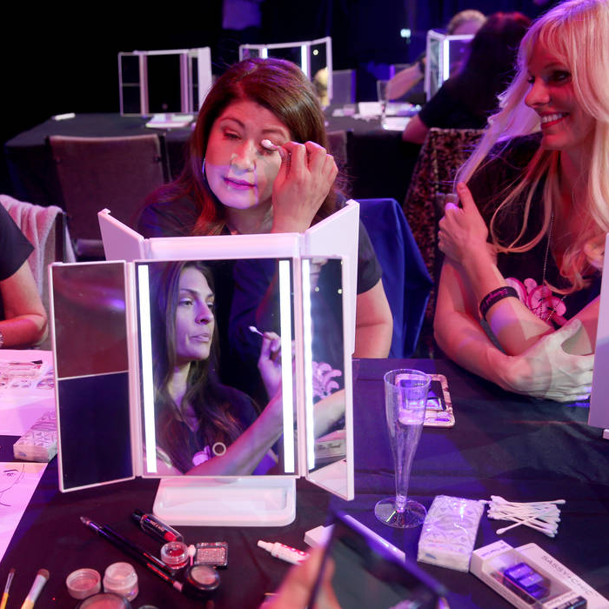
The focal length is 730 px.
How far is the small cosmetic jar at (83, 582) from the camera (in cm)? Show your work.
Opposite edges: (65, 584), (101, 584)
Real size ≈ 4.9 cm
Size in pixels = 101 − 65 = 36 px
Distance = focal length × real size ÷ size in pixels = 730 × 4.9 ÷ 36 = 99.4 cm
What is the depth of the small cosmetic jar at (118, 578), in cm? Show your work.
Opposite edges: (127, 562), (128, 600)
Real size ≈ 5.1 cm
Size in pixels = √((128 − 127)² + (600 − 562)²) = 38 px
Distance = focal length × real size ÷ size in pixels = 730 × 5.1 ÷ 38 = 98.0 cm
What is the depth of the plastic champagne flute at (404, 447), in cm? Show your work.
Opposite edges: (405, 369), (400, 528)
Real size ≈ 24.5 cm
Size in pixels = √((405 − 400)² + (528 − 369)²) = 159 px
Distance = focal length × real size ÷ size in pixels = 730 × 24.5 ÷ 159 = 112.5 cm
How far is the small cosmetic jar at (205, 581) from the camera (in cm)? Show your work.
Opposite edges: (186, 581), (220, 581)
Real size ≈ 4.7 cm
Size in pixels = 220 − 186 = 34 px
Distance = focal length × real size ÷ size in pixels = 730 × 4.7 ÷ 34 = 100.9 cm
